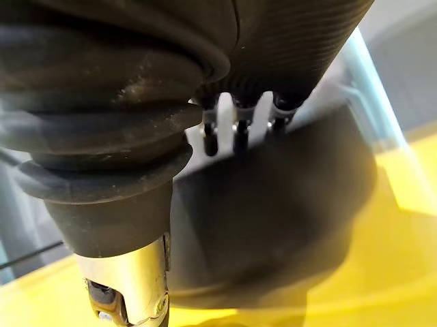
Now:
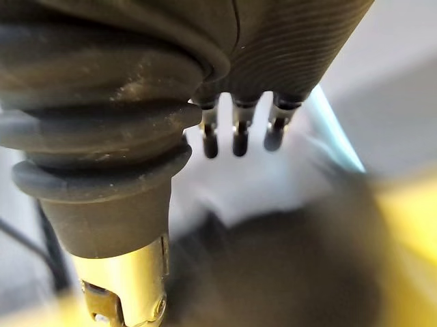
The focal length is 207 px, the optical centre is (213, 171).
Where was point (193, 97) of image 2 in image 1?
on the gripper
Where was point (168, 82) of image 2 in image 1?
on the gripper
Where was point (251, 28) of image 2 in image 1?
on the gripper
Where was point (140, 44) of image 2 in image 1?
on the gripper
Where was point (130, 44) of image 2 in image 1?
on the gripper
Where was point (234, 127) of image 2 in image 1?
on the gripper
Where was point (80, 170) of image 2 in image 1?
on the gripper
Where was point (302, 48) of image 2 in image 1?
on the gripper
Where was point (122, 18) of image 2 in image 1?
on the gripper
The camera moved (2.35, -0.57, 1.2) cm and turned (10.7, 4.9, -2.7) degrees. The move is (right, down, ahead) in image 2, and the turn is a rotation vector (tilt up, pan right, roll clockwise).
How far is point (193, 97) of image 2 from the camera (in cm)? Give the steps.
In image 1: it moves with the camera, so can't triangulate
Depth by eye: about 9.9 cm
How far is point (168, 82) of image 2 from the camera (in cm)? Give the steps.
In image 1: it moves with the camera, so can't triangulate
Depth by eye: about 5.3 cm
